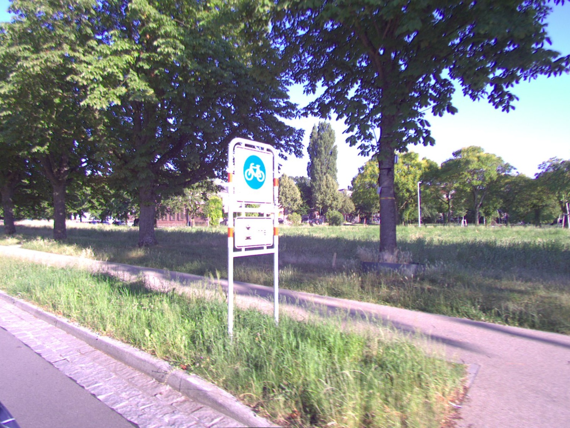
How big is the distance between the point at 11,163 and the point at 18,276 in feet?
56.1

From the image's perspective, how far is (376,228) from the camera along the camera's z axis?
3608 cm

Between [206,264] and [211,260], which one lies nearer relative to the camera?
[206,264]

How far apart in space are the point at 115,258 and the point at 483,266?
11547 millimetres

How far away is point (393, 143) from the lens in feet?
24.8

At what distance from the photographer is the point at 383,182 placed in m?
7.89

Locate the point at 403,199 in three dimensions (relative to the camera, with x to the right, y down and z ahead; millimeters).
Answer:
(14357, -1685, 44552)

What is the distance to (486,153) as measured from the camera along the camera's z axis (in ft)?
113

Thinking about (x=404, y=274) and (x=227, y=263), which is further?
(x=227, y=263)

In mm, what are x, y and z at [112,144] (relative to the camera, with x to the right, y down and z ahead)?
(-6308, -2458, 12528)

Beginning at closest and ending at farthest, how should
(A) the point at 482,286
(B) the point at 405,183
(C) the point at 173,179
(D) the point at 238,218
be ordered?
(A) the point at 482,286 → (C) the point at 173,179 → (B) the point at 405,183 → (D) the point at 238,218

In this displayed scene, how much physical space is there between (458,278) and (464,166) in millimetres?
29705

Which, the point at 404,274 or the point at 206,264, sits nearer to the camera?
the point at 404,274

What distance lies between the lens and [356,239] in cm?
2324

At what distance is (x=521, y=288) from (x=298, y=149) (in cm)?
960

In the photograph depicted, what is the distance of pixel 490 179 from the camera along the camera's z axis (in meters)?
34.4

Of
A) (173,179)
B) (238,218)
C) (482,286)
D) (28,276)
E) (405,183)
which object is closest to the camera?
(482,286)

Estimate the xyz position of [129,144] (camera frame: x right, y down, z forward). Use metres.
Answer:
(-7.32, -3.18, 16.22)

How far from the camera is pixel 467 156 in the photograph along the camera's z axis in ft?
113

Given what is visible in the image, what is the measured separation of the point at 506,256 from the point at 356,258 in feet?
19.3

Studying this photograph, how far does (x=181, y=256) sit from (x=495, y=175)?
103 ft

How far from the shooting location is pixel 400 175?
3696cm

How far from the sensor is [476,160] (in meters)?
33.1
